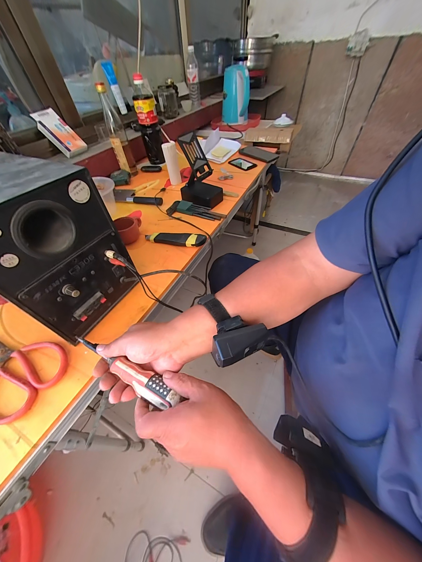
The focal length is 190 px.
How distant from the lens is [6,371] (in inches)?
11.50

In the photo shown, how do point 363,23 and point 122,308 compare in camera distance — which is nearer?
point 122,308

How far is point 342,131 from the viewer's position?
4.503ft

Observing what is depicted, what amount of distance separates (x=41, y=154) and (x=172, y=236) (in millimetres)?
598

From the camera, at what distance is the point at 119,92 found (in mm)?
790

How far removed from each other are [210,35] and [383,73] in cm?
113.2

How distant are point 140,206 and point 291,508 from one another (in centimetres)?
69.0

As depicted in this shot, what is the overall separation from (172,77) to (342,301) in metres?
1.547

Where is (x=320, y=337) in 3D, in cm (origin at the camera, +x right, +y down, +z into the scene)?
(15.6, 8.0, 27.4)

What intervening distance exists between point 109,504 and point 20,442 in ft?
1.837

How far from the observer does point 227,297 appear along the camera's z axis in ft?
0.873

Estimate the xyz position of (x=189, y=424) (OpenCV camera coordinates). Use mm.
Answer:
(-23, 155, 208)

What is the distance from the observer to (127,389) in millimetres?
265

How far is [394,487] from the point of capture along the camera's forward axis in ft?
0.563

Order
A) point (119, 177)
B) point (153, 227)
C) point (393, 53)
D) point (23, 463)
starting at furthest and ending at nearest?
1. point (393, 53)
2. point (119, 177)
3. point (153, 227)
4. point (23, 463)

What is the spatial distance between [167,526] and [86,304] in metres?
0.690

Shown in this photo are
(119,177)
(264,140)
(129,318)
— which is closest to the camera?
(129,318)

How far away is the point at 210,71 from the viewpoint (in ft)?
4.143

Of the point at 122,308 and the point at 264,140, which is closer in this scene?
the point at 122,308

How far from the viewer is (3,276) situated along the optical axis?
212 mm

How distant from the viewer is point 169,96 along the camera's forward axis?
90.8cm

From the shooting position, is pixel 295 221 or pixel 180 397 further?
pixel 295 221

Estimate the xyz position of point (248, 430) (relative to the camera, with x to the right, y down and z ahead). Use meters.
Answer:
(0.041, 0.164, 0.211)
